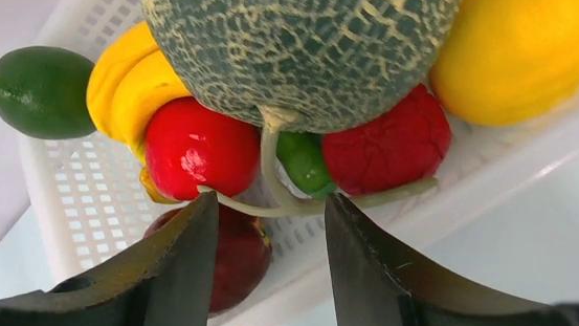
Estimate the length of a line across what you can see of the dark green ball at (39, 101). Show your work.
Real size ≈ 5.5 cm
Opposite edges: (38, 46), (41, 138)
Size in pixels = √((41 − 38)² + (138 − 46)²) = 92 px
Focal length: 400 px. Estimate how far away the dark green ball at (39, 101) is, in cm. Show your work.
Depth = focal length × real size / size in pixels = 400 × 5.5 / 92 = 23.9 cm
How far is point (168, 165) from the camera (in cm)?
20.8
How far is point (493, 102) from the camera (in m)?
0.16
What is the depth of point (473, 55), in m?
0.15
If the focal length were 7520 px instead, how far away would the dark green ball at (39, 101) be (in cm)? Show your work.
Depth = focal length × real size / size in pixels = 7520 × 5.5 / 92 = 449.6 cm
